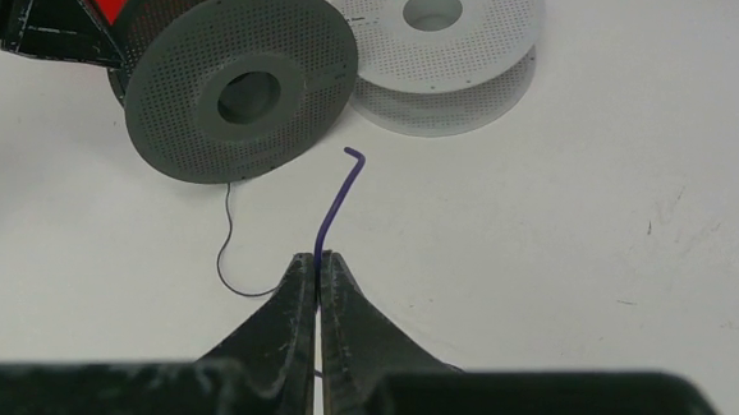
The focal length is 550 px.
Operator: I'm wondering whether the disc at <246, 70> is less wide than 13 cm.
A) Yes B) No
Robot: B) No
